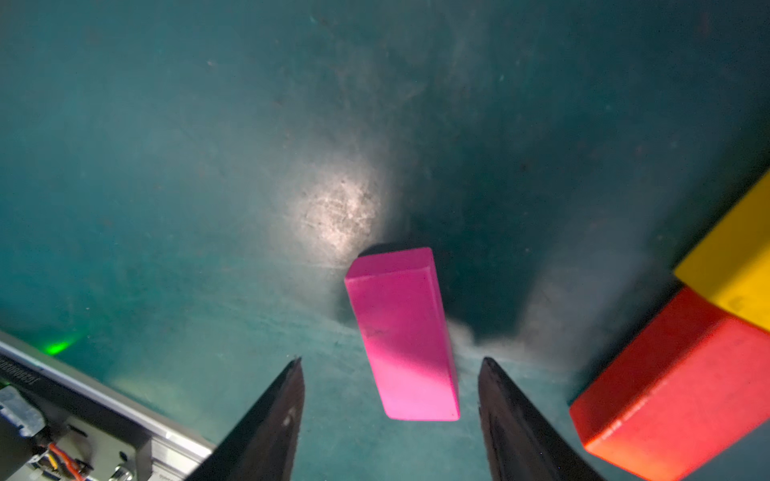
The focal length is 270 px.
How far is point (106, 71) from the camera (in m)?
0.098
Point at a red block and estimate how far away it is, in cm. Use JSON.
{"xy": [675, 395], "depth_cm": 8.1}
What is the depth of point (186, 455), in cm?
18.2
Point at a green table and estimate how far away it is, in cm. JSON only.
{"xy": [166, 166], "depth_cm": 10.6}
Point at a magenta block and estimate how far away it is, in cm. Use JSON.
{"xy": [401, 333], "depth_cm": 9.1}
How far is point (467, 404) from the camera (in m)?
0.116
